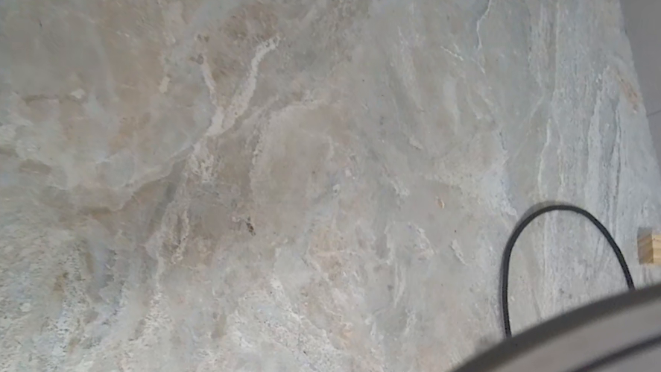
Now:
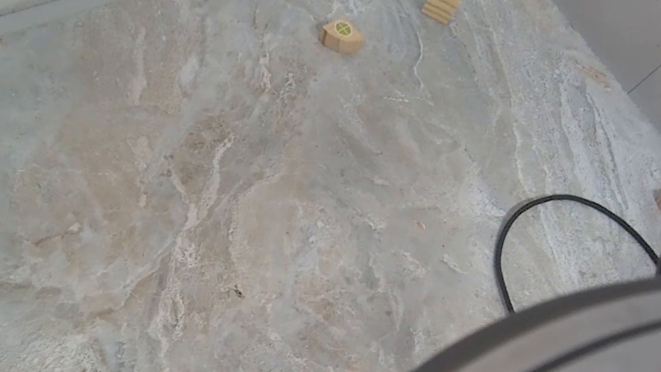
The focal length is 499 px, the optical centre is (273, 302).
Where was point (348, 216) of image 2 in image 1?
[376, 172]
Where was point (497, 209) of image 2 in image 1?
[511, 206]
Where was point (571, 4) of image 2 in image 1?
[627, 4]
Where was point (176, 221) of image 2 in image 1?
[199, 122]
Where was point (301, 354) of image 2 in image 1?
[299, 310]
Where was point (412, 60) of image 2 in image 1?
[478, 12]
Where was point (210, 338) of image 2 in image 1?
[211, 270]
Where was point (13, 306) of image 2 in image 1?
out of view
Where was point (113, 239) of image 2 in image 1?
[123, 123]
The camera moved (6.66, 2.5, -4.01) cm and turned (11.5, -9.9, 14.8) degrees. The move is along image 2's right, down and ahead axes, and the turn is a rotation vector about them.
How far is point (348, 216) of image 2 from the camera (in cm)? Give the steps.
In image 1: (376, 172)
Lens distortion: small, but non-square pixels can throw off triangulation
Depth ~ 42.9 cm
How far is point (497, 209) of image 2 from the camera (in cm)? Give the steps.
In image 1: (511, 206)
Lens distortion: small
Corrected for the turn = (511, 206) rotated by (-11.5, 9.9, -14.8) degrees = (594, 229)
Parallax in x = 594 - 497 = 97 px
Pixels from centre = 594 - 273 = 321 px
Depth = (focal length * move right - pixels from centre * move ahead) / parallax = (499 * 6.66 - 321 * (-4.01)) / 97 = (3323.34 - (-1287.21)) / 97 = 4610.55 / 97 = 47.5 cm
